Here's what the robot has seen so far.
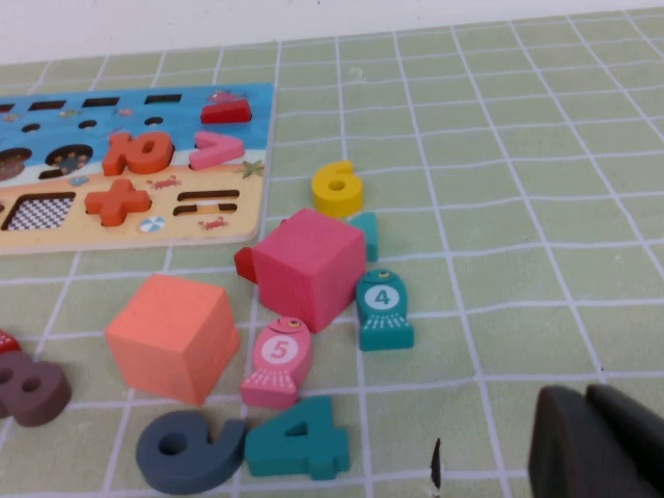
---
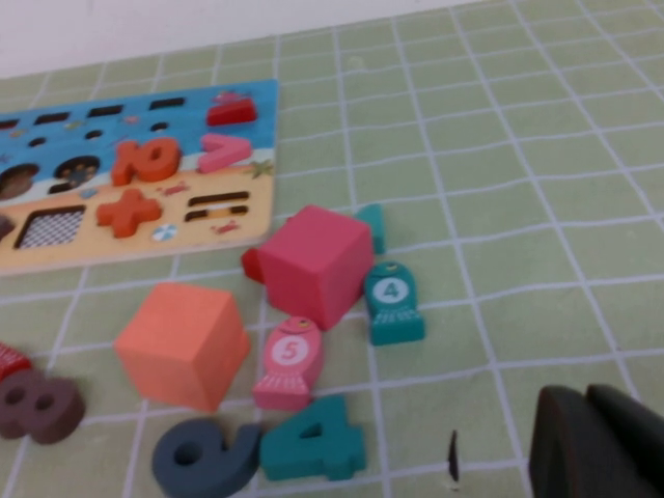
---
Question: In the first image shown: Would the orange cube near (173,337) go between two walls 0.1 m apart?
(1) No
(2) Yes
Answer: (2)

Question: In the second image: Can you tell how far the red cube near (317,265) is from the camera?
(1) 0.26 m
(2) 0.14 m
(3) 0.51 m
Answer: (1)

